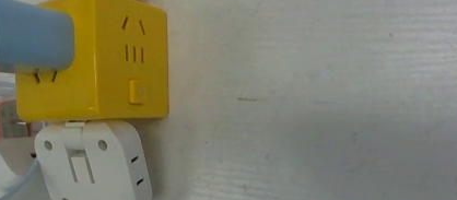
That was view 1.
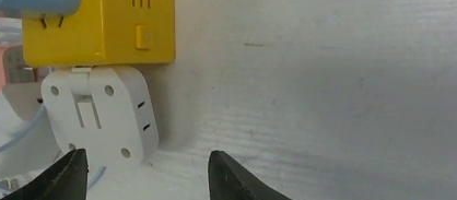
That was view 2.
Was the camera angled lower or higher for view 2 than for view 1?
lower

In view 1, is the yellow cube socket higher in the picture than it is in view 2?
no

